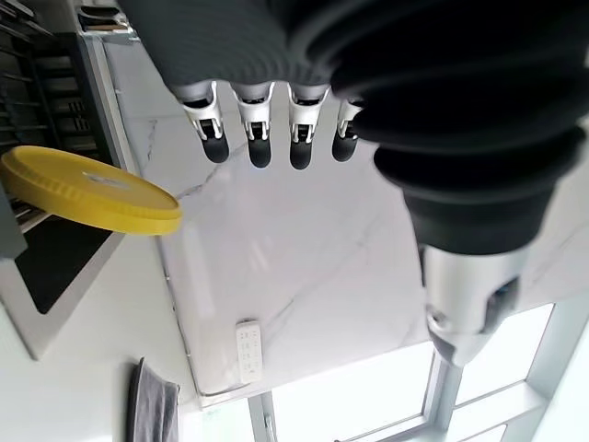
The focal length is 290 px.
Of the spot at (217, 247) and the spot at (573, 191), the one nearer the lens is the spot at (217, 247).
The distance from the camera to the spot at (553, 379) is one hundred sixty-five centimetres.
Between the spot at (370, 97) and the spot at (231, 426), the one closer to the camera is the spot at (370, 97).
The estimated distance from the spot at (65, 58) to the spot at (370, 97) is fifty-five centimetres.
